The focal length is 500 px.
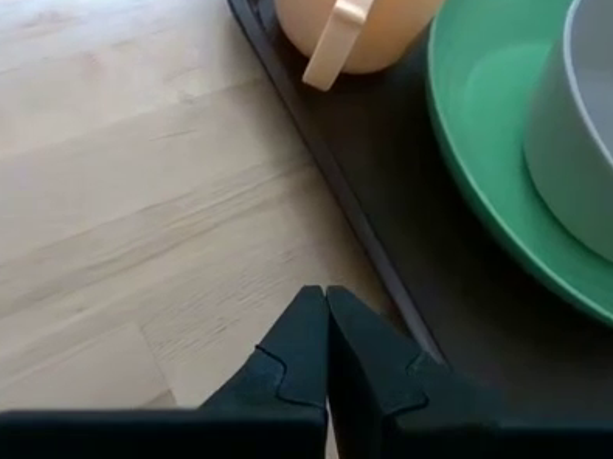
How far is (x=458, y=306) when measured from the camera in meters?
0.248

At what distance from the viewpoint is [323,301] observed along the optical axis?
0.096 m

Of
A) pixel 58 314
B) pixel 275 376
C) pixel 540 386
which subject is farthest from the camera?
pixel 540 386

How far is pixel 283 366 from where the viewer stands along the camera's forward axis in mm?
69

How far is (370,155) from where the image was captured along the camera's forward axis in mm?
267

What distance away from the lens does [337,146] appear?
262 millimetres

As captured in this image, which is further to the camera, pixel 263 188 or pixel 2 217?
pixel 263 188

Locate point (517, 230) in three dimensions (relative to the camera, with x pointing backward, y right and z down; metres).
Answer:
(-0.271, 0.111, 0.000)

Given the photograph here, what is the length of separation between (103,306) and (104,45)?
0.135 m

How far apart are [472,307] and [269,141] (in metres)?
0.131

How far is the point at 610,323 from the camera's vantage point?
23.1 cm

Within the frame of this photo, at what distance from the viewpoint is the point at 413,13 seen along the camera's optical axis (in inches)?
9.29

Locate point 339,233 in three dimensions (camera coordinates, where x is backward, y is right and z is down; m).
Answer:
(-0.248, 0.016, 0.002)

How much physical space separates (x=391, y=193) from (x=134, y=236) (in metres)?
0.130

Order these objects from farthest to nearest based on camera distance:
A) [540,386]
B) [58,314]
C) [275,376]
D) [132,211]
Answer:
1. [540,386]
2. [132,211]
3. [58,314]
4. [275,376]

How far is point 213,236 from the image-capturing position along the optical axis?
0.228 m

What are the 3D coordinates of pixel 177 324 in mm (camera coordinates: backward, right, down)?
(-209, -54, 40)

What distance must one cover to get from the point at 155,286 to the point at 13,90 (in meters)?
0.115

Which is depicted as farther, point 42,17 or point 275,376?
point 42,17

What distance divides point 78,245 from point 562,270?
0.783ft

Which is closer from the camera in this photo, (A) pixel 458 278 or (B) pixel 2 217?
(B) pixel 2 217

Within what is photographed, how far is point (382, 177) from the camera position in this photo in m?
0.264

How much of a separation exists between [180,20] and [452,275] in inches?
7.74
